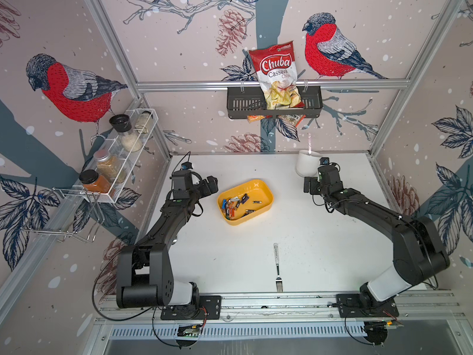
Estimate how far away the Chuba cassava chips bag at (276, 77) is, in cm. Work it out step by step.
Edges: (271, 45), (282, 109)
Real span ≈ 24.7 cm
Span in pixels = sqrt((282 - 271)^2 + (109 - 45)^2) = 65 px
Focal length ≈ 210 px
Depth = focal length * real span / span in pixels = 210 * 24.7 / 65 = 79.8 cm
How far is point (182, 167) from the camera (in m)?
0.793
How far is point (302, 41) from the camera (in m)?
0.852
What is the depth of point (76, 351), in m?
0.676
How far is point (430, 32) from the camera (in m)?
0.809
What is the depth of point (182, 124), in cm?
112.7
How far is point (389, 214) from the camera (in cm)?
53.0
